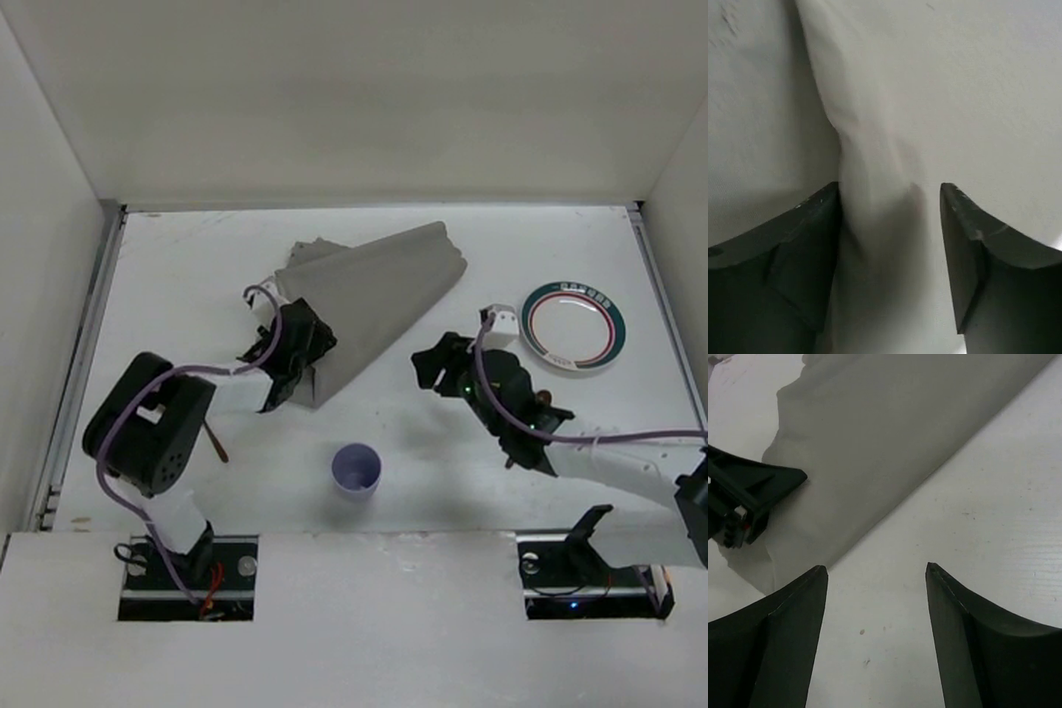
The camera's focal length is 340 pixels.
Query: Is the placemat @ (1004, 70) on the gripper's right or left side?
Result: right
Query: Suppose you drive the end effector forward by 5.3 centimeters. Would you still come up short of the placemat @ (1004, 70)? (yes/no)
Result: Yes
